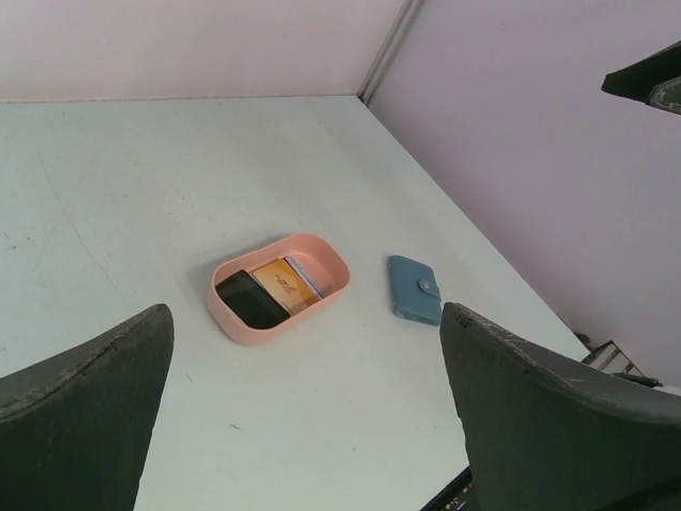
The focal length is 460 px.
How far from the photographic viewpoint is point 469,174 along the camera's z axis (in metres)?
0.960

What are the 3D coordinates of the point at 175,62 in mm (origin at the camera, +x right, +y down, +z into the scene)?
(-269, -313, 723)

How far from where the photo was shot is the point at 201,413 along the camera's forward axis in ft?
1.480

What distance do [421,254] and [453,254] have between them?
0.071 meters

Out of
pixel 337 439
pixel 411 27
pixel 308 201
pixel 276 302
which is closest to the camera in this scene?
pixel 337 439

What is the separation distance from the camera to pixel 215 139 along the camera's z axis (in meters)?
0.725

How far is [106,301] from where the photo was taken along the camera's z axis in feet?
1.572

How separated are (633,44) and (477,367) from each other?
80.5 cm

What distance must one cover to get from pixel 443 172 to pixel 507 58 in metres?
0.250

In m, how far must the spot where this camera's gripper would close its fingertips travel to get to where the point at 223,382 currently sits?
0.371

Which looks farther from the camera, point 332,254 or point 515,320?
point 515,320

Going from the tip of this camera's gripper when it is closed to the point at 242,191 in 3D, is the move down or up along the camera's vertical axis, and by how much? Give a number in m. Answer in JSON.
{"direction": "up", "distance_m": 0.115}

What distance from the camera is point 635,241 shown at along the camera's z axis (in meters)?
0.781

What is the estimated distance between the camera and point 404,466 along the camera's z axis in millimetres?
514

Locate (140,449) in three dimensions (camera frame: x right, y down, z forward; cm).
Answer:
(-5.3, 5.2, 11.7)

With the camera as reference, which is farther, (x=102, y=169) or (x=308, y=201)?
(x=308, y=201)

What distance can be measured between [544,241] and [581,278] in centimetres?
9.2

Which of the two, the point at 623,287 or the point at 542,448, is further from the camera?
the point at 623,287

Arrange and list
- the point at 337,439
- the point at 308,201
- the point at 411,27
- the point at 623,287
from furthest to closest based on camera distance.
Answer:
1. the point at 411,27
2. the point at 623,287
3. the point at 308,201
4. the point at 337,439

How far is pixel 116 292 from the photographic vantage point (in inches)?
19.33

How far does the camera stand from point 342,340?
58.7cm

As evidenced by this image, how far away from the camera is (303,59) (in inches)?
35.14

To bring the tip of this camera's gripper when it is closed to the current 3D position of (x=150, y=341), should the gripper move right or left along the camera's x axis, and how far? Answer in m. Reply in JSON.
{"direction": "left", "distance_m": 0.041}

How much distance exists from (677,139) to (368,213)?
471mm

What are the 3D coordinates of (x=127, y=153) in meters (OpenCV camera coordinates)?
(-0.302, -0.144, 0.625)

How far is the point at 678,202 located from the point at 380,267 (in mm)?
468

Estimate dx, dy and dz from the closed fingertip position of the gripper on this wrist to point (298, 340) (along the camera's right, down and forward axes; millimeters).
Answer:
(-41, 85, 409)
